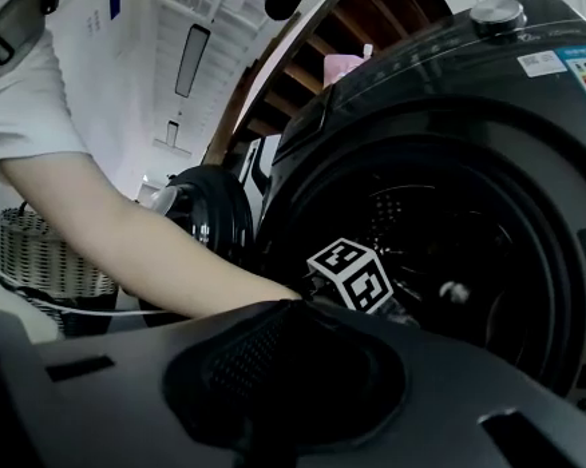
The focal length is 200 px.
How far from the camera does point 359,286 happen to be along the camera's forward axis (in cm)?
21.8

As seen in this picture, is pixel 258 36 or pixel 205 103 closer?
pixel 258 36

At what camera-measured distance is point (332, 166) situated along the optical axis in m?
0.280

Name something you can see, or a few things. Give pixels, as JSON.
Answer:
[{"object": "wicker basket", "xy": [43, 257]}]

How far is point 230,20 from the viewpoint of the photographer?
1333 millimetres

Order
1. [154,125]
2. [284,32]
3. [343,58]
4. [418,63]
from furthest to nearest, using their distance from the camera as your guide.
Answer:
[154,125], [284,32], [343,58], [418,63]

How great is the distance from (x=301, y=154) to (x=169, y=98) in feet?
12.858

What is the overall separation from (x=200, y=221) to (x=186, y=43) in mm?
2278

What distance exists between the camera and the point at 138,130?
2.772 m

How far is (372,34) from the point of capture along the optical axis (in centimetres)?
105.3

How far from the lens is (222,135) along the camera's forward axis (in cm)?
166.8

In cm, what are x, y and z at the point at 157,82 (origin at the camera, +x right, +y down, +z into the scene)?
(-223.5, -238.3, 230.7)

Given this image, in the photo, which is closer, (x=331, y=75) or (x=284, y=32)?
(x=331, y=75)

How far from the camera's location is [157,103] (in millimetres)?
2869

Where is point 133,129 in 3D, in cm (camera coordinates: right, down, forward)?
(-266.8, -164.6, 250.0)

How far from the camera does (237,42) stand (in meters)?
1.614

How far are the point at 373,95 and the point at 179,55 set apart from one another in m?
3.094

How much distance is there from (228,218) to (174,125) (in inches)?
150.55
